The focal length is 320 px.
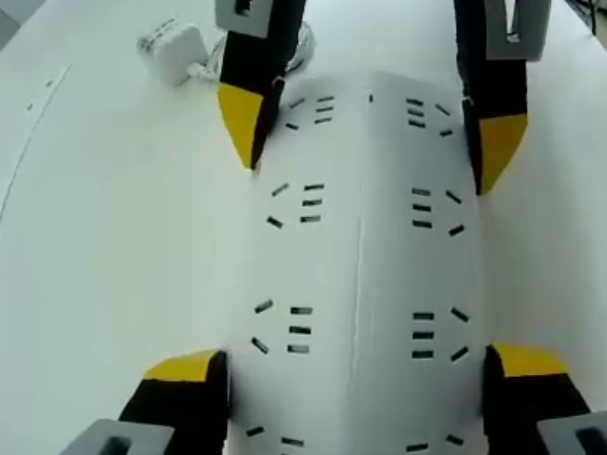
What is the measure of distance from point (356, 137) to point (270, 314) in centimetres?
7.2

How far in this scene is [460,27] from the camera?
8.7 cm

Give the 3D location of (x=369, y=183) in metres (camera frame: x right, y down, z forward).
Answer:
(0.023, -0.016, 0.109)

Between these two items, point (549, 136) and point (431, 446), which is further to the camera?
point (549, 136)

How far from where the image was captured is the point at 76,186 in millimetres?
177

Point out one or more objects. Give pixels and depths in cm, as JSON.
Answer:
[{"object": "white power strip", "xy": [356, 250], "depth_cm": 10.2}, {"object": "small white charger", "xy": [170, 48], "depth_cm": 16.9}, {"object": "white desk", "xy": [76, 250], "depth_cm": 15.8}]

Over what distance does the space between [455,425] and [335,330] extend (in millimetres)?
52

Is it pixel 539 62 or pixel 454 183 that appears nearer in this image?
pixel 454 183

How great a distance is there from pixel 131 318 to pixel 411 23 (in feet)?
0.849

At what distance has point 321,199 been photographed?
112 mm

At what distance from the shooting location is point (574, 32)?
0.572ft

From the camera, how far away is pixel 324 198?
0.112m

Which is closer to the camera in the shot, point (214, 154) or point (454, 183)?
point (454, 183)

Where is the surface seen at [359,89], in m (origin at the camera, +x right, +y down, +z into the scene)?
(0.023, -0.059, 0.127)

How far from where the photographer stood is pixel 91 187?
0.173 m

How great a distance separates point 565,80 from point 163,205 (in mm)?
278

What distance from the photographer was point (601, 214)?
0.384ft

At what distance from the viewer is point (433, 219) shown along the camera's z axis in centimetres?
10.6
